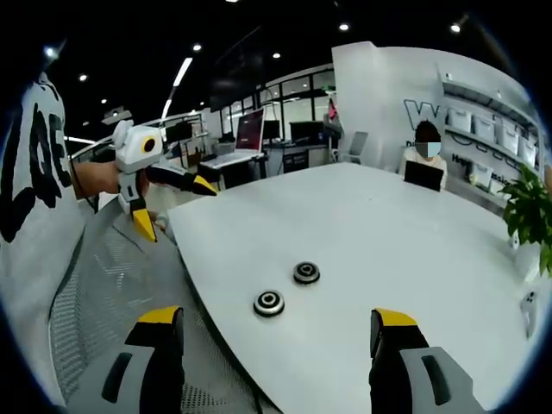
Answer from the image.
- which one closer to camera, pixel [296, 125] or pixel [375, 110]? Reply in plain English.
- Going with pixel [375, 110].
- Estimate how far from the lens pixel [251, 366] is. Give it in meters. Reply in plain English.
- It's about 0.17 metres away.
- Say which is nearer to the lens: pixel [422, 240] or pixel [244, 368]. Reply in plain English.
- Pixel [244, 368] sits closer.
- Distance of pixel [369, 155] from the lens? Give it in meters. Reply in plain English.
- 2.15 metres.
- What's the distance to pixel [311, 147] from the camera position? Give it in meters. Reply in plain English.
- Maybe 2.26 metres.
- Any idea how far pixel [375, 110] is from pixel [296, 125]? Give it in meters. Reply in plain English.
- 1.63 metres or so.
